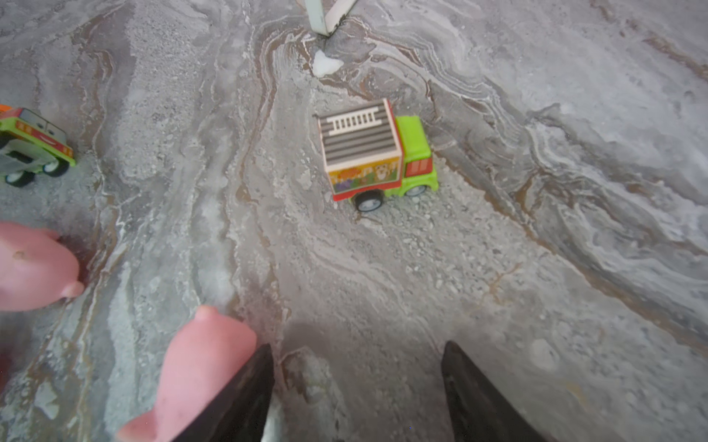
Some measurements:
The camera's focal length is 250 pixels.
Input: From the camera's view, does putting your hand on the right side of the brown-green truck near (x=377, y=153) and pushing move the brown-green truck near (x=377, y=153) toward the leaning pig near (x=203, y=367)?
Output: Yes.
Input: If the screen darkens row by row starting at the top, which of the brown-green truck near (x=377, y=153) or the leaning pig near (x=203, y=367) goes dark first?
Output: The brown-green truck.
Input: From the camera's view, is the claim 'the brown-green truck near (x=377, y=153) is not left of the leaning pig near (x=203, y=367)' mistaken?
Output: No.
